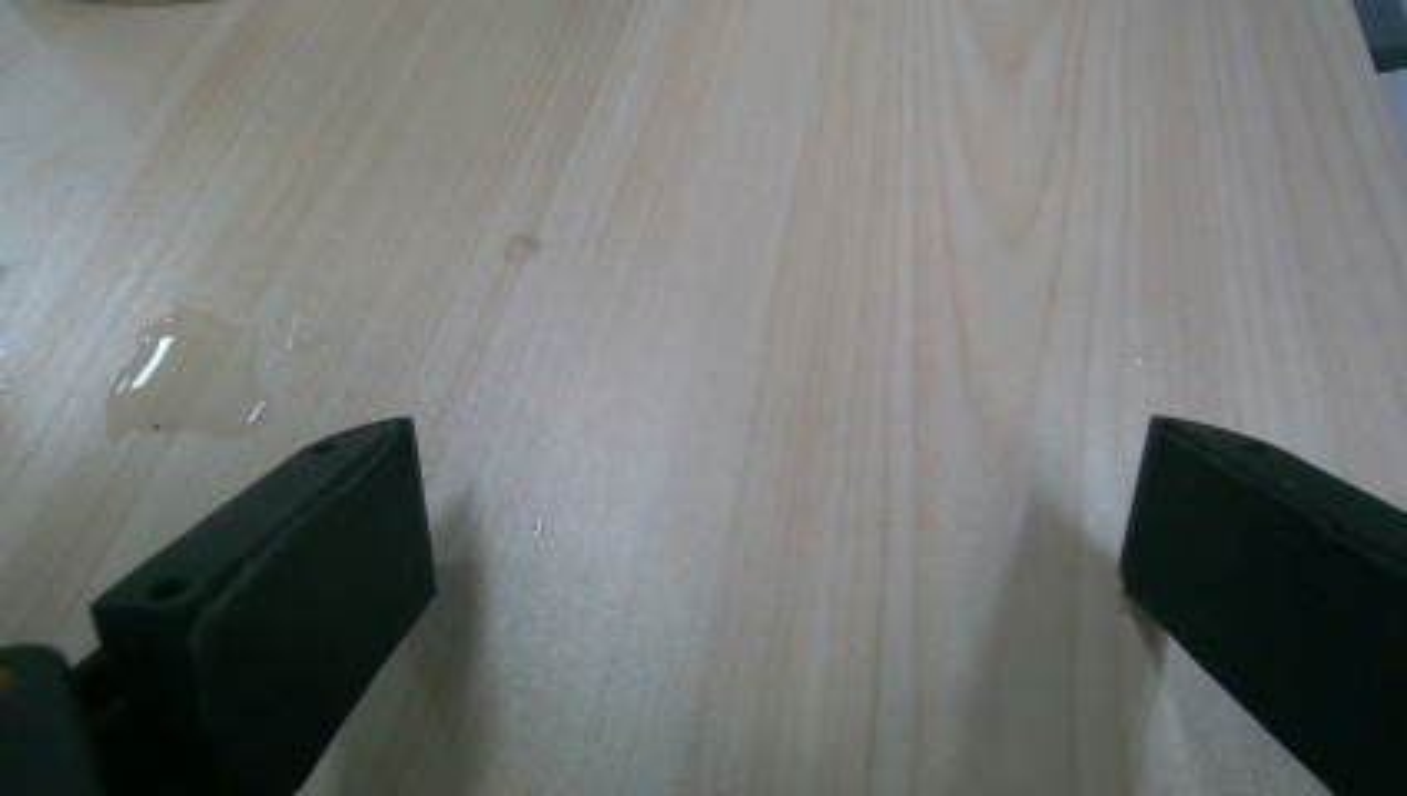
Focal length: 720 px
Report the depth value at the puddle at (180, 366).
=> Depth: 4.3 inches.
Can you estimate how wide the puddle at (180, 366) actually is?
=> Close to 0.8 inches.
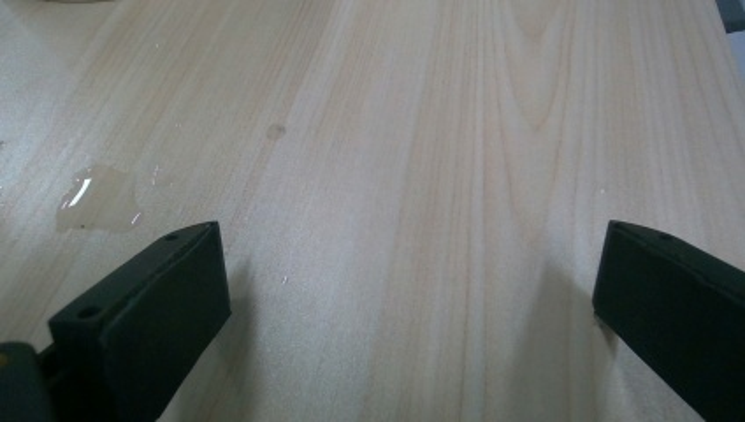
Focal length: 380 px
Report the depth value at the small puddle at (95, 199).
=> Depth: 4.3 inches.
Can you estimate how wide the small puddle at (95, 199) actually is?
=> Close to 0.8 inches.
